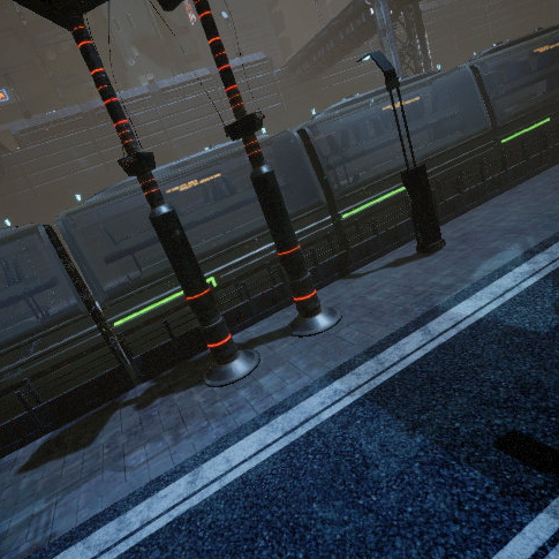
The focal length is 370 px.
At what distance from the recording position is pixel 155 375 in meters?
9.65

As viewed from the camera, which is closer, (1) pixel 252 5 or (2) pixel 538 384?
(2) pixel 538 384

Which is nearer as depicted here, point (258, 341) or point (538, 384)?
point (538, 384)

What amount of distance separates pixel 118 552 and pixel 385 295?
7.56 metres

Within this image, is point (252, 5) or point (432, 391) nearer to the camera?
point (432, 391)

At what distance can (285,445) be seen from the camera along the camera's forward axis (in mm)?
5644

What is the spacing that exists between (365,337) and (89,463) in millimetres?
6142

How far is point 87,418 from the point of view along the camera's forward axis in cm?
871

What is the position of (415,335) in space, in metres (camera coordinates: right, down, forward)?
(2.65, 1.13, 7.32)

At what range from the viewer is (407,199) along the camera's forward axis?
13.7 meters

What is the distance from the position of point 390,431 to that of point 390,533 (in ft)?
4.90

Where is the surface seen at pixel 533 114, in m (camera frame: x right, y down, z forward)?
(10.84, -7.02, 16.76)

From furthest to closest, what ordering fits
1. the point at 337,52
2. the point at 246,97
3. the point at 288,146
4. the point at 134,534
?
the point at 246,97 → the point at 337,52 → the point at 288,146 → the point at 134,534

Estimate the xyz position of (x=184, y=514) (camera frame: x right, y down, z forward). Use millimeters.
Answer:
(-1340, 3330, 4997)

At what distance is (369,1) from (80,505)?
32.1 m

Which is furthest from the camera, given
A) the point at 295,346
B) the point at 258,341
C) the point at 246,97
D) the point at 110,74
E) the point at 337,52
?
the point at 110,74

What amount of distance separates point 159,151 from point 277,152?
22514mm

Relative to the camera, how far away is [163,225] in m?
7.38

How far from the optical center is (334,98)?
3991 centimetres

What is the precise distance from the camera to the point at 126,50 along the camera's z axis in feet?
138

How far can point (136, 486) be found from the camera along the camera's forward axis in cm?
585

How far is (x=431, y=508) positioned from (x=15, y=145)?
4829 cm

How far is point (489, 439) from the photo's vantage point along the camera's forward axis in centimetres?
460
